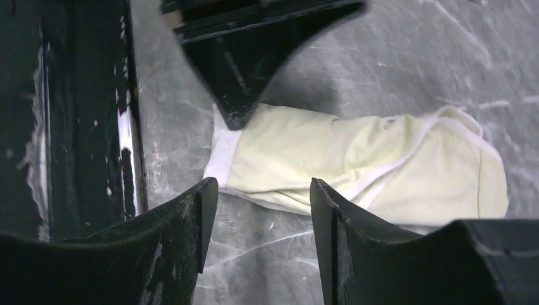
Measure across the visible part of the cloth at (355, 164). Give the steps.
Real size ≈ 23.5 cm
Edge pixels: (208, 163), (503, 166)
Size in pixels = sqrt((503 - 208)^2 + (166 - 163)^2) = 295 px
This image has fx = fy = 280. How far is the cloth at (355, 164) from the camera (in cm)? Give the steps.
Depth = focal length * real size / size in pixels = 280 * 23.5 / 295 = 22.3 cm
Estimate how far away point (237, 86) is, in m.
0.175
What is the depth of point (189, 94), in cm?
22.3
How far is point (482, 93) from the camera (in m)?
0.245
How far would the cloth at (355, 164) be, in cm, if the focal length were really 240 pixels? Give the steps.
Depth = focal length * real size / size in pixels = 240 * 23.5 / 295 = 19.1 cm
